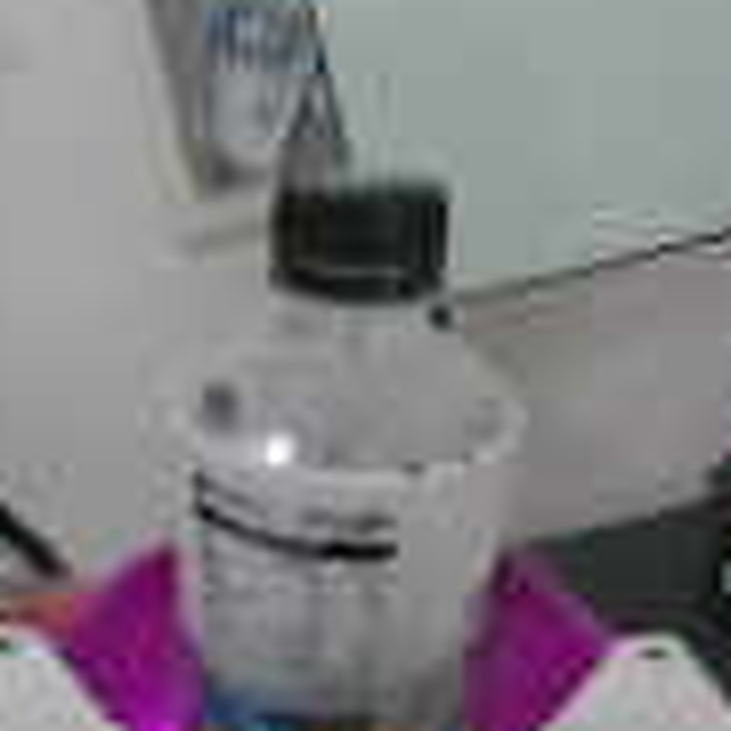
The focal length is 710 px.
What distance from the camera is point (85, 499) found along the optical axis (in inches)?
54.69

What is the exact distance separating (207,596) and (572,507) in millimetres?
1219

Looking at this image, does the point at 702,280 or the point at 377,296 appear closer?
the point at 377,296

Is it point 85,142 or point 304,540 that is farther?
point 85,142

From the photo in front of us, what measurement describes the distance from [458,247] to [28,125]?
90.1 cm

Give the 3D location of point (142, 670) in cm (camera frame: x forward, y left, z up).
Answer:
(10.3, 3.5, -5.0)

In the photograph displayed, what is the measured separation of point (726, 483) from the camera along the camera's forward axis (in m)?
0.361

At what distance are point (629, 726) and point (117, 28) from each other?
1.241 meters

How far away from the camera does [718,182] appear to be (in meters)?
0.658

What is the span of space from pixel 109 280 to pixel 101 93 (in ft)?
1.113

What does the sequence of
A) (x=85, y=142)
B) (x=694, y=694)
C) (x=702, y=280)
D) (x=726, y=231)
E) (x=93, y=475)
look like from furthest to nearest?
(x=93, y=475), (x=85, y=142), (x=702, y=280), (x=726, y=231), (x=694, y=694)

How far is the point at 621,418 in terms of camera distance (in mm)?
1176

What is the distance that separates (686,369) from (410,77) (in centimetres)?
74.5

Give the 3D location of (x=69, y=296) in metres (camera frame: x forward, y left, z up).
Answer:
(1.248, 0.554, 0.118)

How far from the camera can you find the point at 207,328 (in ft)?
4.060

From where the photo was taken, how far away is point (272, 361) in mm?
109

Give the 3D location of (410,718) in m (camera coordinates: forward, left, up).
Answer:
(0.117, -0.009, -0.064)

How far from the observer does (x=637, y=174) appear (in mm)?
670

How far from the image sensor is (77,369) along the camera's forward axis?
4.246 ft

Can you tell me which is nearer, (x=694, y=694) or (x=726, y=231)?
(x=694, y=694)

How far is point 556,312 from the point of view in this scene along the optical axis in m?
1.128

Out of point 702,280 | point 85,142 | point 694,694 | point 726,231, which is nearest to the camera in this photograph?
point 694,694

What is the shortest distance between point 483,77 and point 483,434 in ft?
2.131
